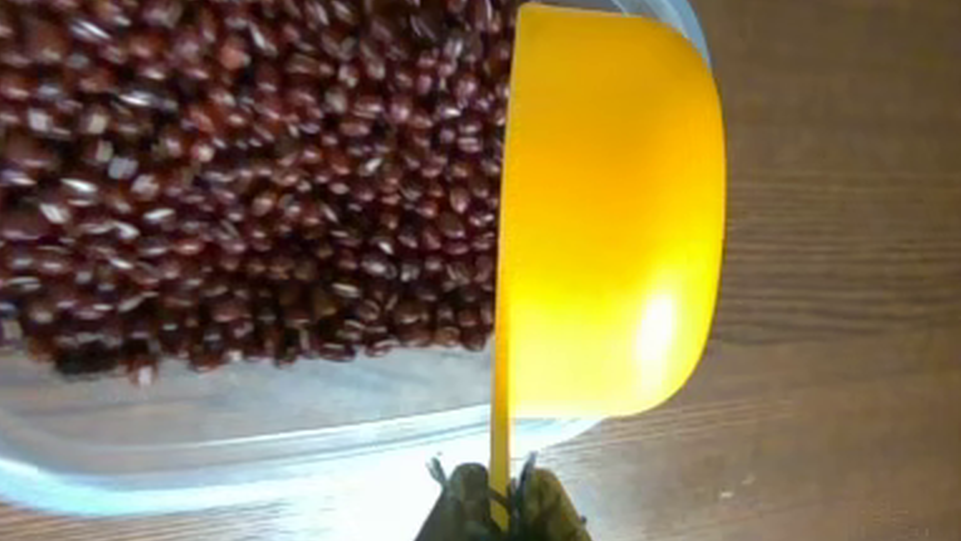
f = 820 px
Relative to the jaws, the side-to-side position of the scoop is 0.012 meters right.
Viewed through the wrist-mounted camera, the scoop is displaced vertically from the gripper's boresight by 0.029 meters up.
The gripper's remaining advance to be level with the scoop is 0.020 meters.
